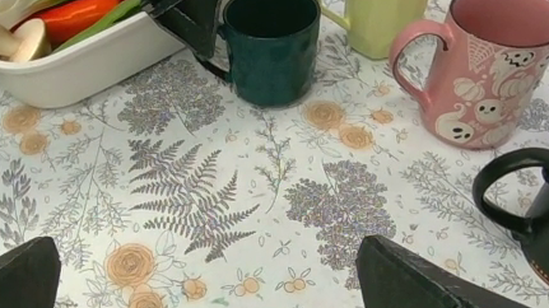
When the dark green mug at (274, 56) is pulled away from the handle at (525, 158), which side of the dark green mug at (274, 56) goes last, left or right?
Right.

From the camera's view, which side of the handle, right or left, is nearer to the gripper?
Left.

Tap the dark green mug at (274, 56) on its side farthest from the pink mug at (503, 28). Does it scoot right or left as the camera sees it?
Right.

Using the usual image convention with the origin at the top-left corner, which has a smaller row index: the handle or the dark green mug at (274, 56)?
The dark green mug.

